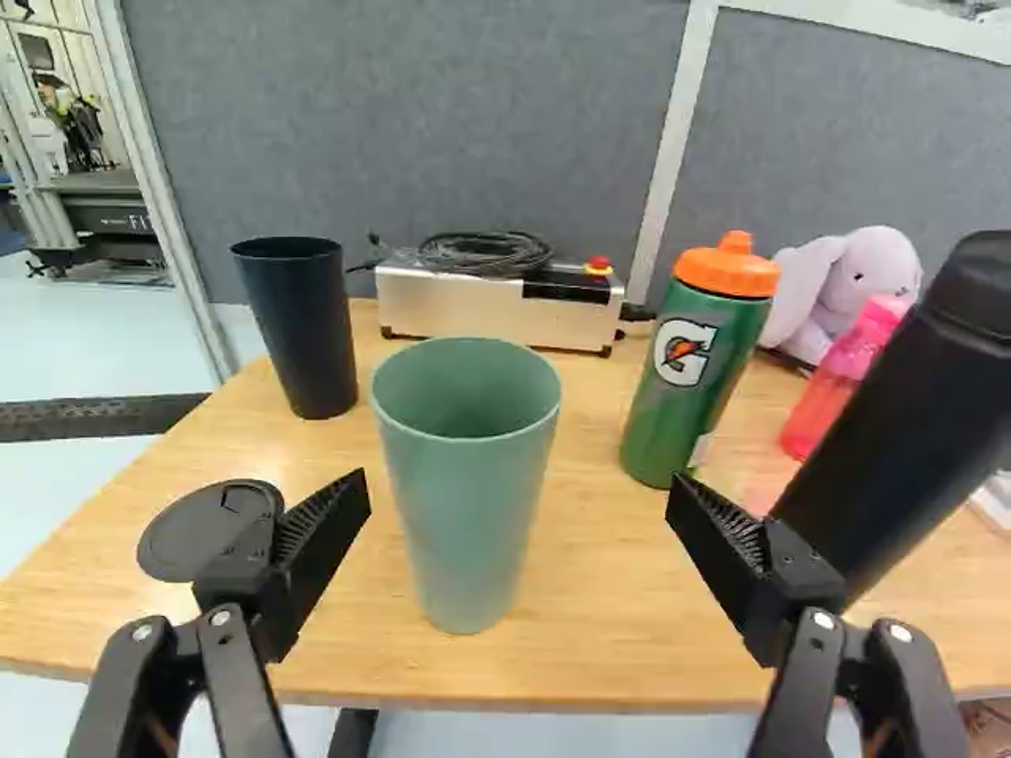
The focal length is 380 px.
[request] If I want to set a napkin beside the green cup seen at 465,406 on the side facing the round dark inset, which side of the green cup seen at 465,406 is that in the image, right or left?
[reply] Left
[request] A mislabeled point sits on the green cup seen at 465,406 although it was supposed to mark the black cup seen at 293,275. Is the mistake an offset to the right or left?
[reply] Right
[request] Sorting detections by x descending, would the round dark inset come after or before an object sitting exactly at the image centre?
[reply] After
